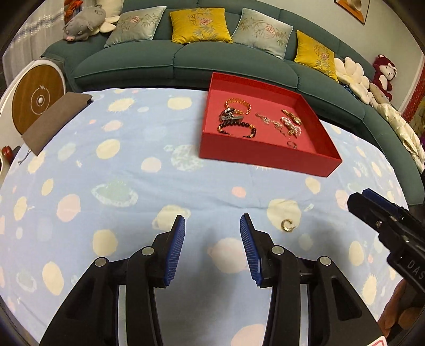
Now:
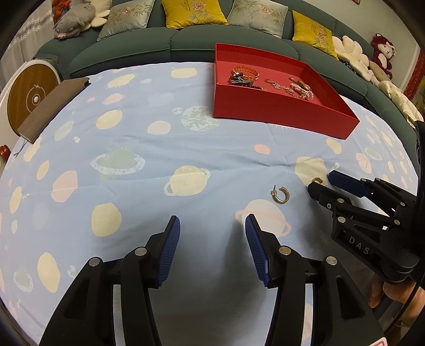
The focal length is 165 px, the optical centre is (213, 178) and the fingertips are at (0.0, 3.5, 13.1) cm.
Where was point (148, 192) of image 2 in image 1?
[140, 224]
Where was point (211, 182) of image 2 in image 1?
[190, 221]
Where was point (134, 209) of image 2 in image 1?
[128, 238]
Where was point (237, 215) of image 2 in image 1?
[209, 251]
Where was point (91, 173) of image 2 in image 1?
[92, 200]
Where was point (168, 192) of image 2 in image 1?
[155, 227]
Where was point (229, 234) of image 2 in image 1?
[204, 266]
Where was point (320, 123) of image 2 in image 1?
[301, 164]
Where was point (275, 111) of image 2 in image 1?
[257, 154]
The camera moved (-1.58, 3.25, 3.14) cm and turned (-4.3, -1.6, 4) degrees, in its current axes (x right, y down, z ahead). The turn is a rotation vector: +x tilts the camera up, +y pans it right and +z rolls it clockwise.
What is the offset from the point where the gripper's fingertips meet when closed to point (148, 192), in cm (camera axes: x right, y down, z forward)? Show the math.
Match in image 1: (140, 224)
Lens distortion: too large to triangulate
Estimated depth ≈ 14.4 cm
Right of the camera ≈ -6.0 cm
Down from the camera ≈ 1.2 cm
Offset = (right, down, depth) - fingertips = (-6.0, 1.2, 14.4) - (0.0, 3.5, 13.1) = (-6.0, -2.3, 1.3) cm
Would closing now pinch that exact spot? no
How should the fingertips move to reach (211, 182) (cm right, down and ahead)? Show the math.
Match in image 1: (190, 221)
Lens distortion: small
Corrected for the turn = (190, 221) rotated by (4.3, 1.6, -4) degrees = (198, 209)
Shift in y = 209 - 182 = 27 px
Pixels from centre = 209 - 178 = 31 px
Depth = (focal length × move down - pixels from centre × move ahead) / shift = (165 × 3.25 - 31 × 3.14) / 27 = (536.25 - 97.34) / 27 = 438.91 / 27 = 16.3 cm
Right of the camera = (x - centre x) × depth / focal length = (211 - 213) × 16.3 / 165 = -0.2 cm
Down from the camera = (y - centre y) × depth / focal length = (182 - 178) × 16.3 / 165 = 0.4 cm
Offset = (right, down, depth) - fingertips = (-0.2, 0.4, 16.3) - (0.0, 3.5, 13.1) = (-0.2, -3.1, 3.2) cm
Would closing now pinch that exact spot? no
